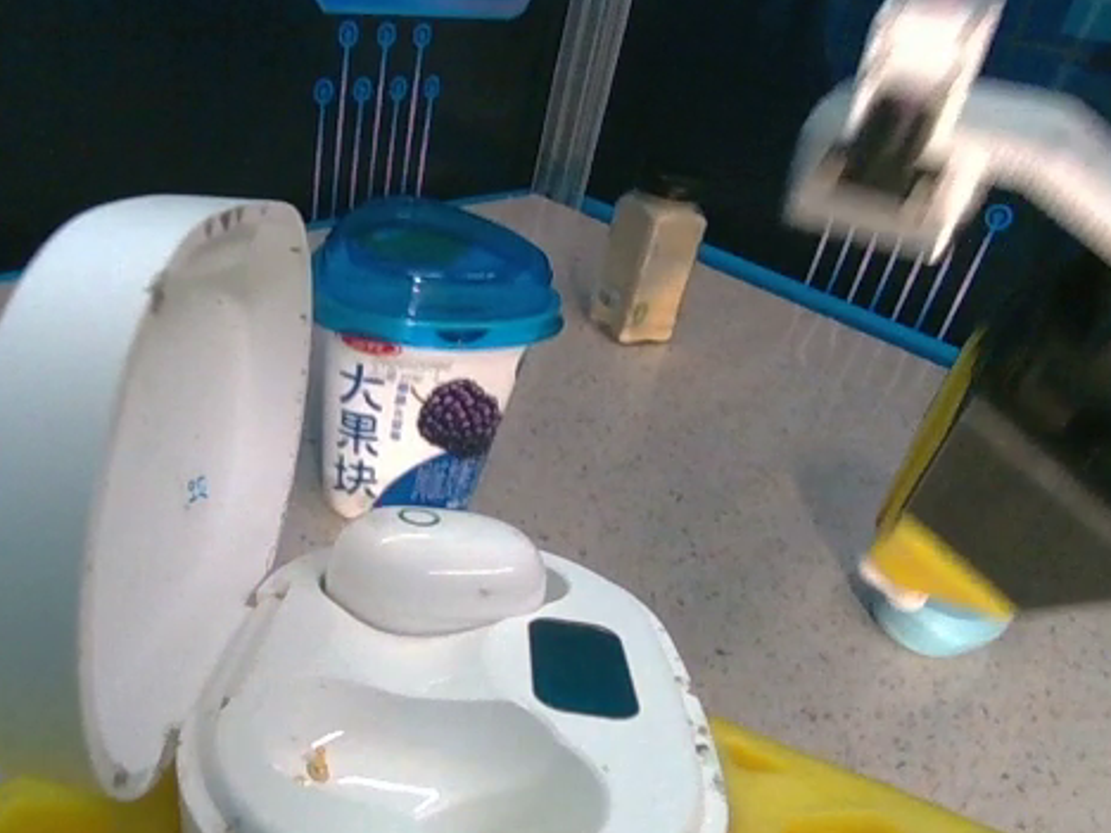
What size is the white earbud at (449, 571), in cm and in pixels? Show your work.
Real size ≈ 2.0 cm
Endpoints: (326, 571), (544, 571)
Apparent size = 544 − 326 = 218 px
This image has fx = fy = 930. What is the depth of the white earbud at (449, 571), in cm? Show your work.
Distance from the camera = focal length × real size ÷ apparent size = 930 × 2.0 ÷ 218 = 8.5 cm
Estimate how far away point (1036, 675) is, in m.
0.36
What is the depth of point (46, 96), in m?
0.52
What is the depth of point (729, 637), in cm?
35.2
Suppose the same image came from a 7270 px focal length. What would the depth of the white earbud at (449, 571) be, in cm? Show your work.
Distance from the camera = focal length × real size ÷ apparent size = 7270 × 2.0 ÷ 218 = 66.7 cm
